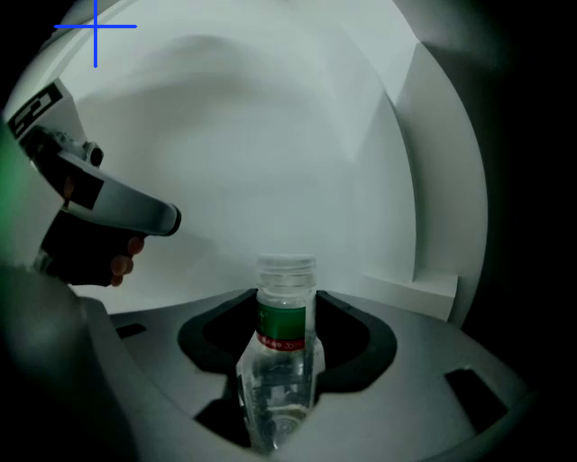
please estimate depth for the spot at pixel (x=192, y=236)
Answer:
201 millimeters.
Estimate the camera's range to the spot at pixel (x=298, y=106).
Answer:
266 millimeters.
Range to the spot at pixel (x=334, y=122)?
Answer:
293 millimeters.
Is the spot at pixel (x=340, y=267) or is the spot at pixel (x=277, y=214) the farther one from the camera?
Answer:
The spot at pixel (x=340, y=267).
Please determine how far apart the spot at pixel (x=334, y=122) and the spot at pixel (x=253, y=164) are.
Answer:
250 millimeters.
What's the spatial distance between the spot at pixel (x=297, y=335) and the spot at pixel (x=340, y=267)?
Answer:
282 millimeters.
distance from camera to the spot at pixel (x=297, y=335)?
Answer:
73 millimeters.
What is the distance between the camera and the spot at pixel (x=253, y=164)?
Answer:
239 millimeters.
